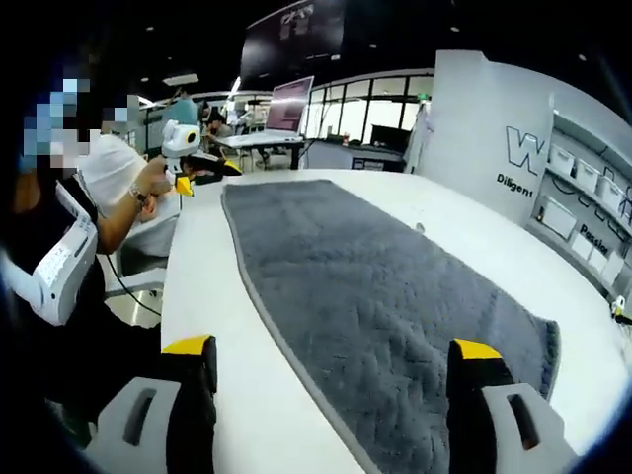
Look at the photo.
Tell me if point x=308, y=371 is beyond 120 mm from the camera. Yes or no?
Yes
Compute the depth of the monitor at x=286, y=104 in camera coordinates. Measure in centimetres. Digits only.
68.6
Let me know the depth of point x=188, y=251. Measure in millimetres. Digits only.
270
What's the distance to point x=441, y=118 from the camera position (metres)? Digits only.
2.056
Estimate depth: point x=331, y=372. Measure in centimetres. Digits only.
15.0
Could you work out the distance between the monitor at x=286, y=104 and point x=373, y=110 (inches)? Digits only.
157.3
